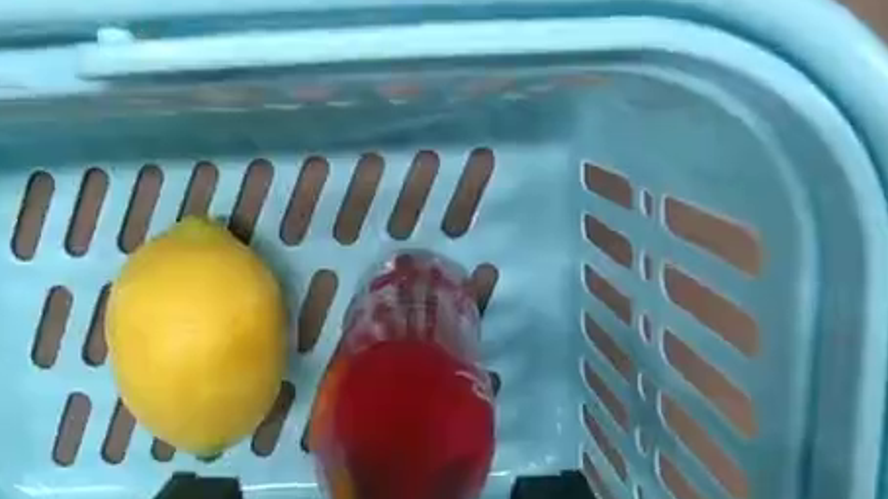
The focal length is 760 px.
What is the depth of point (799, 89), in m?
0.122
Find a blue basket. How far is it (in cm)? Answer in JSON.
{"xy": [685, 171], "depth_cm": 18.8}
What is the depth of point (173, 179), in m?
0.299
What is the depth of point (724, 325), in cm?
18.2
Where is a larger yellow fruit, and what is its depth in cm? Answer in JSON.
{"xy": [194, 317], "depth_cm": 25.8}
